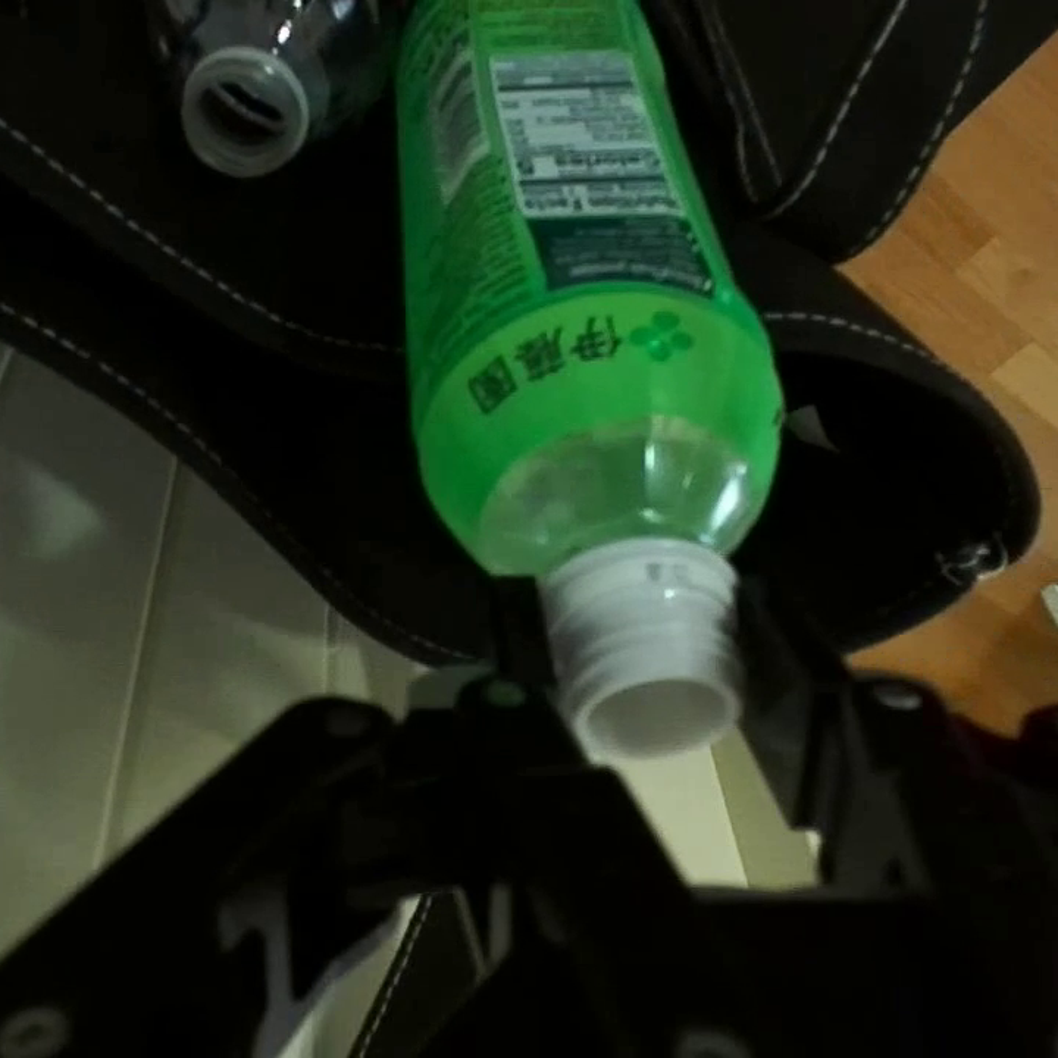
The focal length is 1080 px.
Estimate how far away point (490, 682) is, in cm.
12.8
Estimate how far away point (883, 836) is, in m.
0.104
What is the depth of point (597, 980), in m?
0.075
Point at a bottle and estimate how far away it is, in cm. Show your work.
Location: (595, 391)
Edges: (410, 384), (774, 369)
Size in the image = √((774 - 410)² + (384 - 369)²) = 364 px
True size ≈ 6.0 cm
Depth = focal length × true size / size in the image = 1080 × 6.0 / 364 = 17.8 cm
